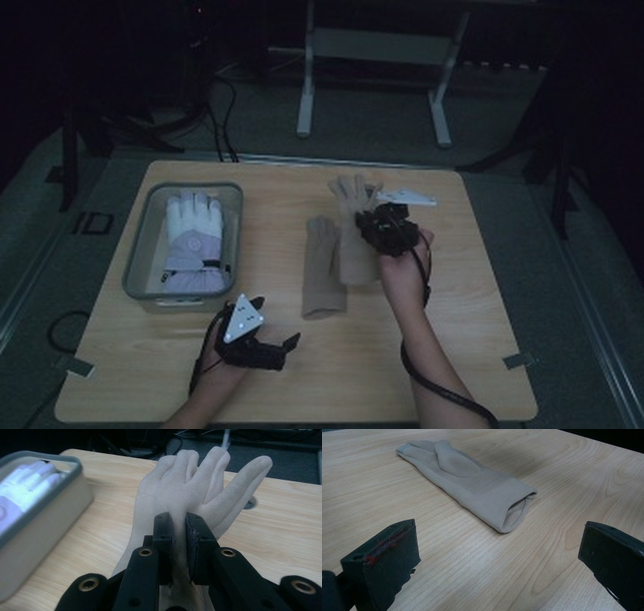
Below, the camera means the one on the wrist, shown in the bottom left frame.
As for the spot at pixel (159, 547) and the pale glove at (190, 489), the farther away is the pale glove at (190, 489).
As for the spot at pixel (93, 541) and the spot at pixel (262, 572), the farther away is the spot at pixel (93, 541).
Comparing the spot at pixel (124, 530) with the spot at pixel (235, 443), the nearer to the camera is the spot at pixel (124, 530).
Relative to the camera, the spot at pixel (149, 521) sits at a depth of eleven centimetres.
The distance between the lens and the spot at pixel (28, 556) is twenty-five centimetres.
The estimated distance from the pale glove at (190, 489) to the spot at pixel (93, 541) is twenty-four centimetres.
